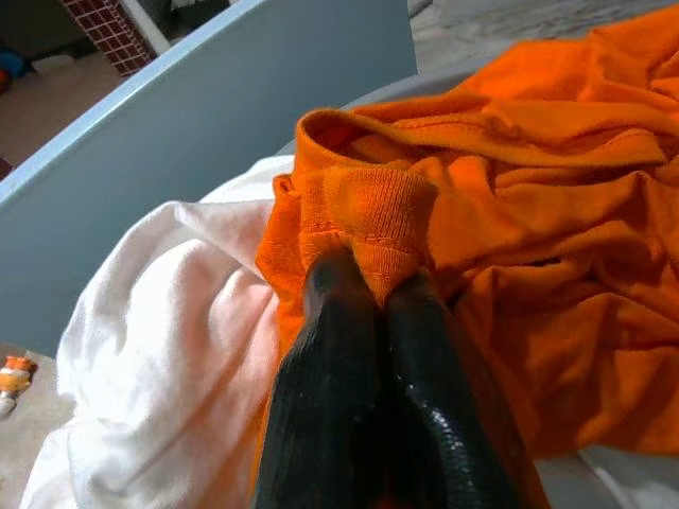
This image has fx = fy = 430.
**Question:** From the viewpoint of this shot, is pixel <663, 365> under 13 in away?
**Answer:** yes

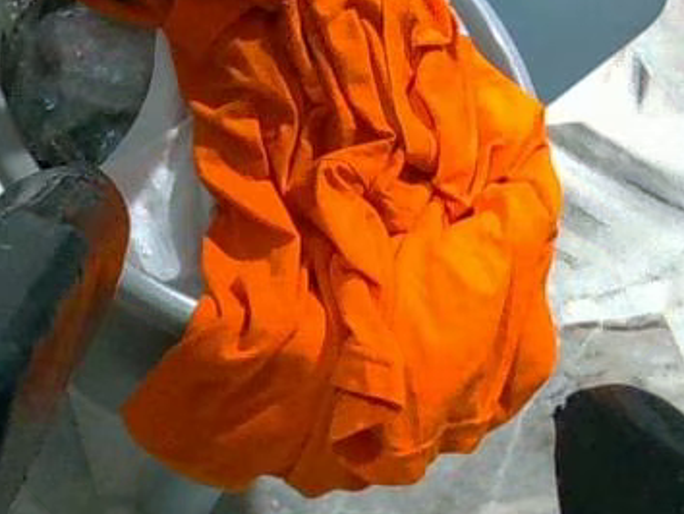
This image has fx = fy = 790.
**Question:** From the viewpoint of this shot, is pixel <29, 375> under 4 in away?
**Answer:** yes

